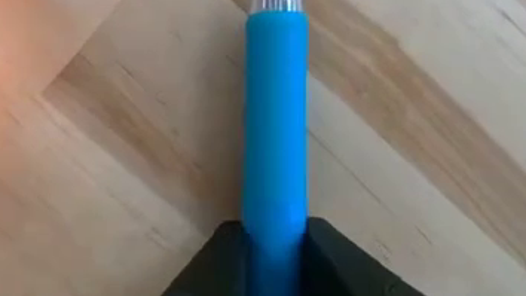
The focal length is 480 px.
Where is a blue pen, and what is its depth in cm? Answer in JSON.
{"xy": [275, 113], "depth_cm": 9.4}
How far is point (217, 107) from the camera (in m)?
0.11
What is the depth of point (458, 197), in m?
0.11
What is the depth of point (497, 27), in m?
0.11
